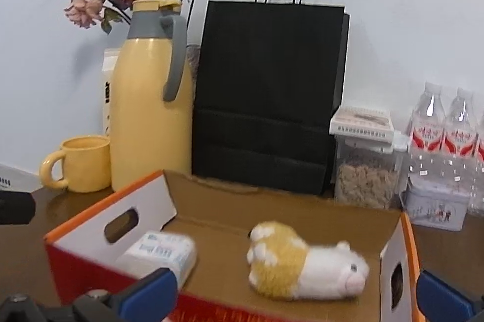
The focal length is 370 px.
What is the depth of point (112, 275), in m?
0.263
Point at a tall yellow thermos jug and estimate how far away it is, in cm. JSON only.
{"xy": [150, 82], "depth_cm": 49.9}
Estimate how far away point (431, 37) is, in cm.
61.5
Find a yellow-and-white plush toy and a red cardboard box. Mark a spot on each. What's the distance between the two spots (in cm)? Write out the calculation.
Yellow-and-white plush toy: pixel (287, 268), depth ≈ 34.3 cm
Red cardboard box: pixel (219, 313), depth ≈ 25.1 cm
Gap across the image ≈ 4.9 cm
Depth gap = 34.3 − 25.1 = 9.2 cm
Straight-line distance = √(gap across the image² + depth gap²) = √(4.9² + 9.2²) = 10.4 cm
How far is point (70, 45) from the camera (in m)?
0.802
